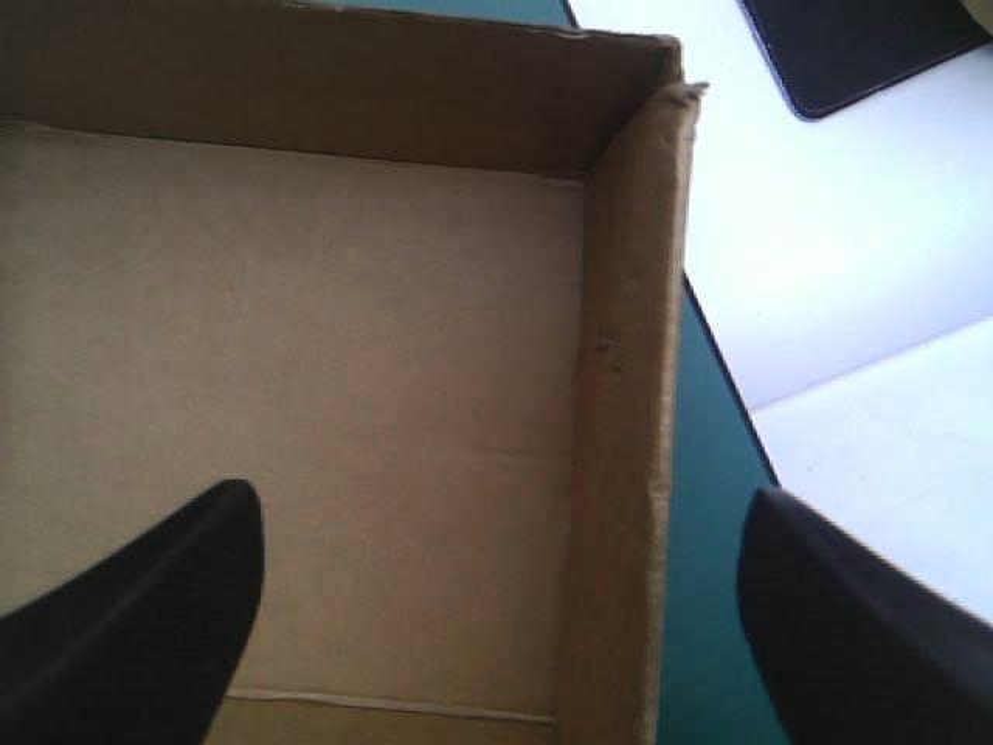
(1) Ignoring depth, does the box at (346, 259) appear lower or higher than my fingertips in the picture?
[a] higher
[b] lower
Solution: [a] higher
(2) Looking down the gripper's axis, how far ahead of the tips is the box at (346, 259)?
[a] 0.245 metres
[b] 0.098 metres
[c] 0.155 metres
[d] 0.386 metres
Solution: [c] 0.155 metres
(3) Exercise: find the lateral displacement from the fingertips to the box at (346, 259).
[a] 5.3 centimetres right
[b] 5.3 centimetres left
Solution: [b] 5.3 centimetres left
